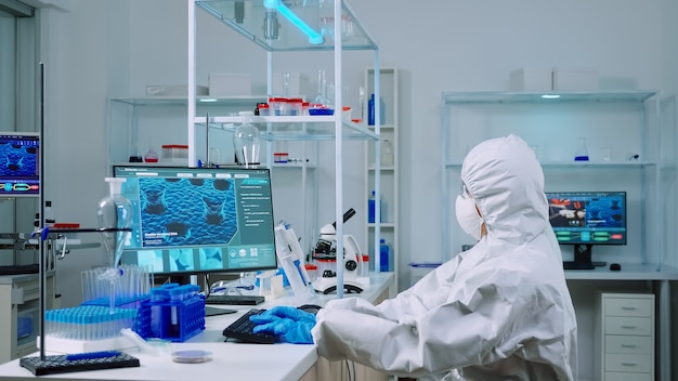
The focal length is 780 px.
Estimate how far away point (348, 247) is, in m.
3.322
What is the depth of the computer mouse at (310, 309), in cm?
243.0
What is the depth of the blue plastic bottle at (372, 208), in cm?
545.3
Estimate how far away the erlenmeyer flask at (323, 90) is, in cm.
326.5
